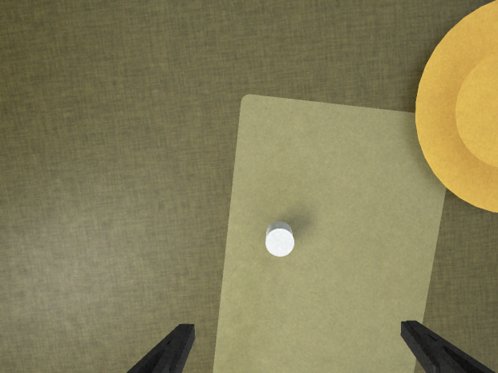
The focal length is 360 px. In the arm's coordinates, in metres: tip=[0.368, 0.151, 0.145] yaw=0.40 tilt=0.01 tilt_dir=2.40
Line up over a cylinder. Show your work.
Cylinder: at (279, 239)
Going straight down, the gripper lands at: (283, 232)
Gap right in the picture ≈ -0.004 m
Gap up in the picture ≈ -0.007 m
Picture right, in the arm's axes = (cos(yaw), sin(yaw)) = (cos(0.40), sin(0.40)) = (0.921, 0.389)
Picture up, in the arm's axes = (-sin(yaw), cos(yaw)) = (-0.389, 0.921)
Move = gap right · picture right + gap up · picture up = -0.004 · (0.921, 0.389) + (-0.007) · (-0.389, 0.921) = (-0.001, -0.008) m
New position = tip + move = (0.368, 0.151) + (-0.001, -0.008) = (0.367, 0.143) m
Distance to move = √((-0.001)² + (-0.008)²) = 0.008 m
Lined up already (within 0.02 m)? 0.008 < 0.02, so yes
